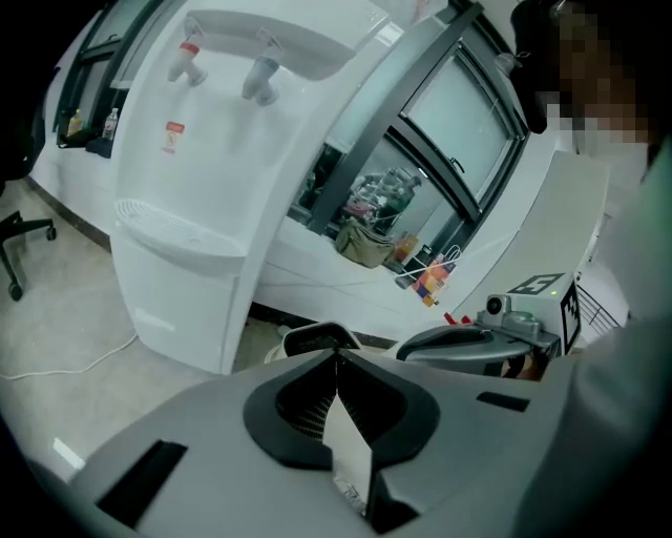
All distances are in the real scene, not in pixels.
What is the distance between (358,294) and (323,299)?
0.148m

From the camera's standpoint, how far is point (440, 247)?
1.056m

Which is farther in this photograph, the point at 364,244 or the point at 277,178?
the point at 364,244

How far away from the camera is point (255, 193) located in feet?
0.594

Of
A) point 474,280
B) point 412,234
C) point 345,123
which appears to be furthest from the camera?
point 412,234

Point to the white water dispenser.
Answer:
(200, 179)

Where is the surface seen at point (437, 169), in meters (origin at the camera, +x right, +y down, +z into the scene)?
(0.544, -0.539, 0.671)

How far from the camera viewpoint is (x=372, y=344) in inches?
33.93

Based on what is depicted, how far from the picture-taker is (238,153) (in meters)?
0.153

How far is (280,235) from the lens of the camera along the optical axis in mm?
518

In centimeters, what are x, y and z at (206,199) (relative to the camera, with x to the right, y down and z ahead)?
(-17.6, -9.8, 17.0)

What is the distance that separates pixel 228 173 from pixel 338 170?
1.843 ft

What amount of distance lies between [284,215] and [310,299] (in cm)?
48.2

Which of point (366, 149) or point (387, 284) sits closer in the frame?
point (366, 149)

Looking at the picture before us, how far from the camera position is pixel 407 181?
0.798 metres

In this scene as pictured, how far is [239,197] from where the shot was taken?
0.592 ft

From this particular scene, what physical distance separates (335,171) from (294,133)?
1.791 ft

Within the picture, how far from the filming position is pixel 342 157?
656 millimetres
